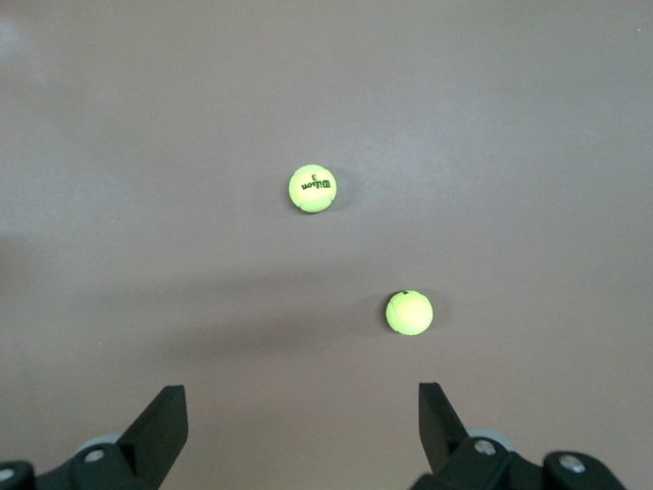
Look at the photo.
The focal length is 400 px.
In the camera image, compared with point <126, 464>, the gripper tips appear higher.
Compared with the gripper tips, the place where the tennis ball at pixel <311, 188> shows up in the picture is higher.
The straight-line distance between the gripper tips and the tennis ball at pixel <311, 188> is 0.408 meters.
